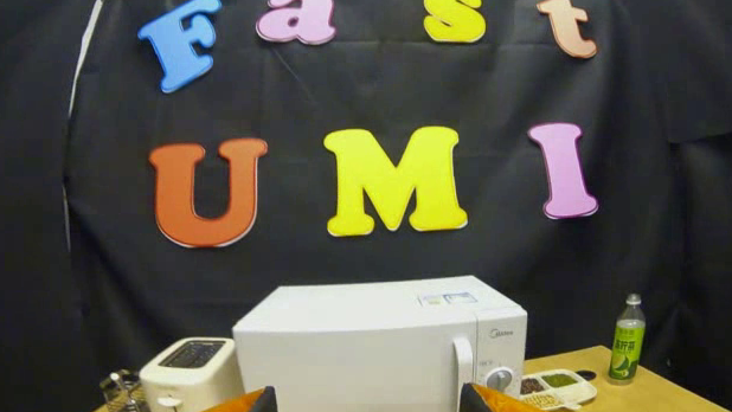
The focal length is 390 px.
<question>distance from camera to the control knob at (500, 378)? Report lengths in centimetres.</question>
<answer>About 47.6 centimetres from the camera.</answer>
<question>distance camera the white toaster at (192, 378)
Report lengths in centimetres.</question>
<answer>The camera is 46.3 centimetres from the white toaster at (192, 378).</answer>
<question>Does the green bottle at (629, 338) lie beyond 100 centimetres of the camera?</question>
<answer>No.</answer>
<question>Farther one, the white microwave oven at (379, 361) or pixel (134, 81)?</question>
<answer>Pixel (134, 81).</answer>
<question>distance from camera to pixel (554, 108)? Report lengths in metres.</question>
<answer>Around 0.992 metres.</answer>
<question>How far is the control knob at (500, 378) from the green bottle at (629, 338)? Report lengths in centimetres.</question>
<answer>Approximately 34.2 centimetres.</answer>
